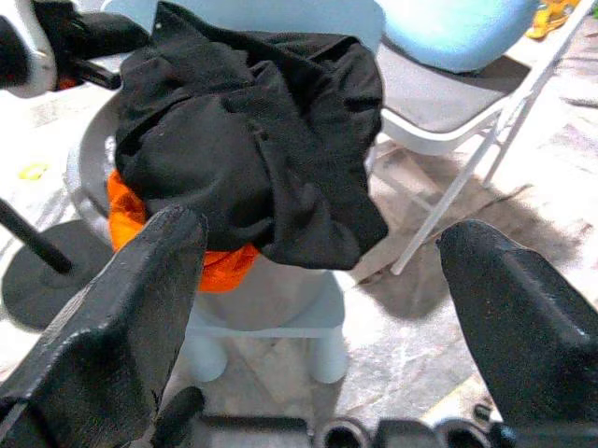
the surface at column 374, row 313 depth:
88.7 centimetres
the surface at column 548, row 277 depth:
7.1 centimetres
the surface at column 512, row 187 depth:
109.3 centimetres
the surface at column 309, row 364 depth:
79.2 centimetres
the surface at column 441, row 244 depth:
10.6 centimetres
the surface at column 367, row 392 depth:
79.2 centimetres
